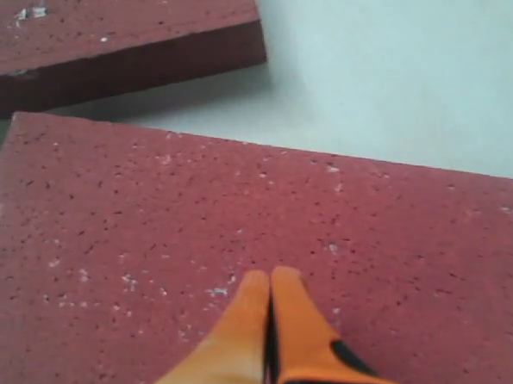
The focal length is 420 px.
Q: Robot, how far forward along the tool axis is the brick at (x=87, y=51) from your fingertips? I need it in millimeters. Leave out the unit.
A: 104
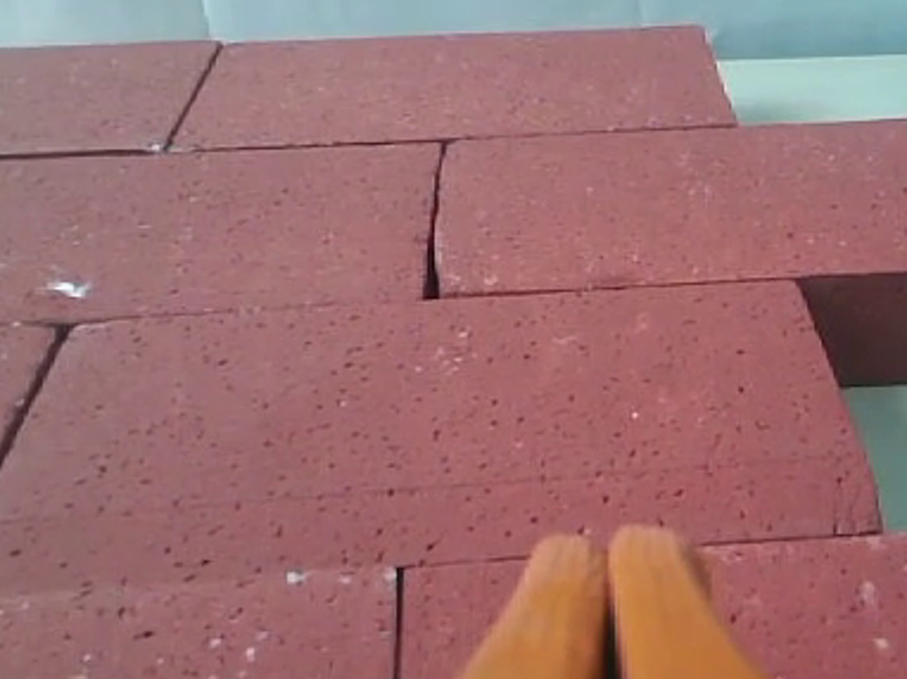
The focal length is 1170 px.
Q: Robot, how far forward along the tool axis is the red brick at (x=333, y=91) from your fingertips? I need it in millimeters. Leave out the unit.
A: 426
